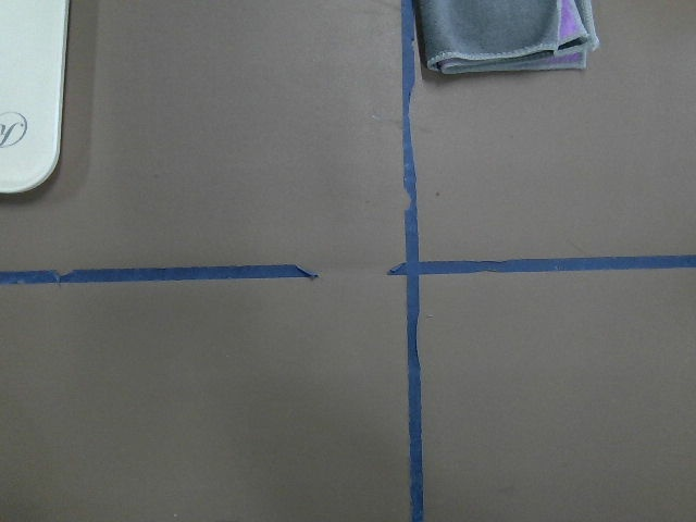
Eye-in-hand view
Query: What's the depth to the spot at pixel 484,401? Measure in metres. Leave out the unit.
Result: 0.388
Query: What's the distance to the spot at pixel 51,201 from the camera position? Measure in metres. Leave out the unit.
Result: 0.383
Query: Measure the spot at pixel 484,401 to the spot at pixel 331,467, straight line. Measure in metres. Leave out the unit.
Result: 0.128
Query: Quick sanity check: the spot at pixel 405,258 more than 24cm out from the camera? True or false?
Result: True
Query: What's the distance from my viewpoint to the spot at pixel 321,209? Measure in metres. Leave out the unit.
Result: 0.390
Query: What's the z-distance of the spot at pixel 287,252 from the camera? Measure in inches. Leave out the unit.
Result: 15.3
